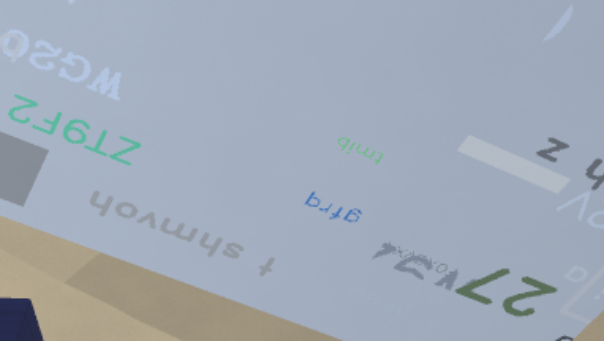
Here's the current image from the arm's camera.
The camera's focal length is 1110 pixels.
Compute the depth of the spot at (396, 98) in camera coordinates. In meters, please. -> 0.269 m
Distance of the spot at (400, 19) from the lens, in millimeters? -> 253 mm
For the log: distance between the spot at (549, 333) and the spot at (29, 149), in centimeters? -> 15.6 cm
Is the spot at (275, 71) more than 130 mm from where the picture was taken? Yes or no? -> yes
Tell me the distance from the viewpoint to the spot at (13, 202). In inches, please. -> 12.1 in
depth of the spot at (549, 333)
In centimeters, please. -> 32.4 cm
